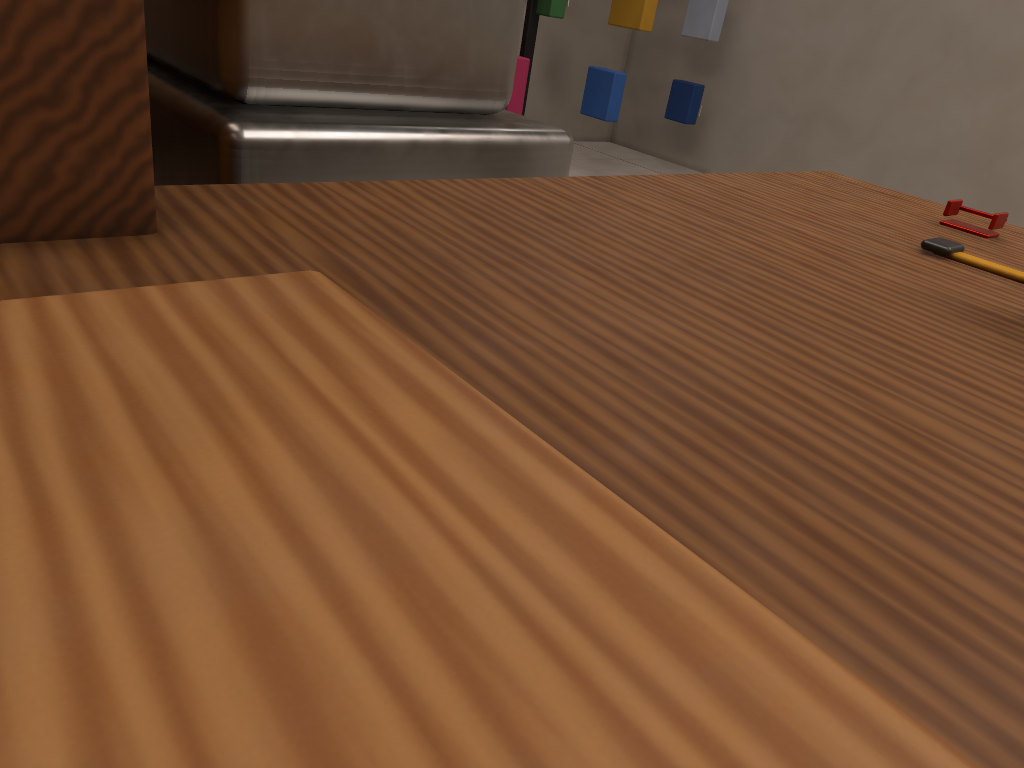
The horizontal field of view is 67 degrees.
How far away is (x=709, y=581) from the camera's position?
0.24 m

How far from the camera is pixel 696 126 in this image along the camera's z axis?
238.33 inches

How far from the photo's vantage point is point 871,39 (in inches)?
194.04

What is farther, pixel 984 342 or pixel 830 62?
pixel 830 62

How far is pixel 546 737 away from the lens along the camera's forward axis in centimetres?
17.9

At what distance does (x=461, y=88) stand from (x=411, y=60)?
10.7cm

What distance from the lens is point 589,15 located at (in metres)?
6.02

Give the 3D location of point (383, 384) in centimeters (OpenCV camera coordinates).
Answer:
(-5.3, 0.0, 31.8)

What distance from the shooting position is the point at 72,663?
0.581ft

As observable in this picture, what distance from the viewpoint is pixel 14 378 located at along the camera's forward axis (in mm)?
280

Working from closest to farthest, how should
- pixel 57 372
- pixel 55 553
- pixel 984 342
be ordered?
pixel 55 553 → pixel 57 372 → pixel 984 342

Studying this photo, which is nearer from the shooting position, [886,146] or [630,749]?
[630,749]

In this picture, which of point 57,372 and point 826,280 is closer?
point 57,372

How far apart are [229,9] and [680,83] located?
16.932ft

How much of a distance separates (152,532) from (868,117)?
5.68 metres

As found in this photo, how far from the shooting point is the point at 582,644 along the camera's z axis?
20.6 cm

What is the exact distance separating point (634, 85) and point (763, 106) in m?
1.27

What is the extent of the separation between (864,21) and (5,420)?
577.8 centimetres

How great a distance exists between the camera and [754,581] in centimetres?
30.5

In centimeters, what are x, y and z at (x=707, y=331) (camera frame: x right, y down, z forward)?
(13.9, -3.7, 54.5)

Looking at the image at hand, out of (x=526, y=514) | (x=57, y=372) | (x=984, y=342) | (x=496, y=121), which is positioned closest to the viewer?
(x=526, y=514)

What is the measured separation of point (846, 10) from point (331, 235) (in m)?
5.50

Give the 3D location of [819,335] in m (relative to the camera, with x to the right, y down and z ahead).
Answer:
(0.229, -0.036, 0.573)
